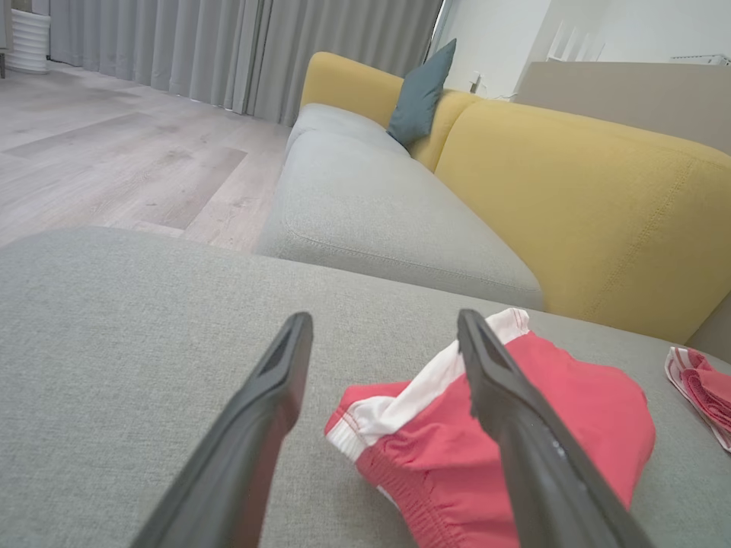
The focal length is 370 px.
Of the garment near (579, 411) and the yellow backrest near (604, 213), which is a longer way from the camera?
yellow backrest
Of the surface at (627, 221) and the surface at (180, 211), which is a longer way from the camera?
surface at (180, 211)
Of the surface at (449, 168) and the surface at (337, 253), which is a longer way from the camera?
surface at (449, 168)
